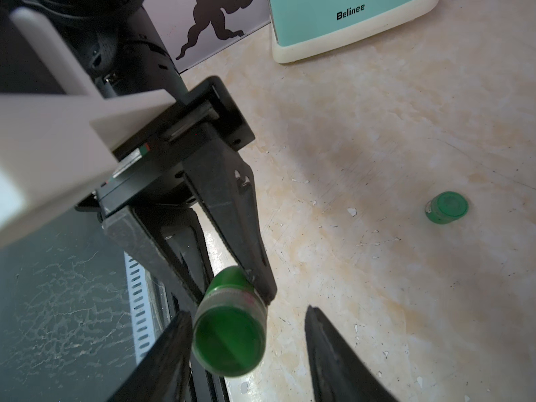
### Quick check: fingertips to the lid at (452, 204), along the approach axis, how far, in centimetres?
About 18.4 centimetres along the axis.

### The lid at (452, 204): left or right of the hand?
The lid at (452, 204)? right.

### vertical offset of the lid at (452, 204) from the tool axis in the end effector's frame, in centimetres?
Go 4.8 centimetres down.

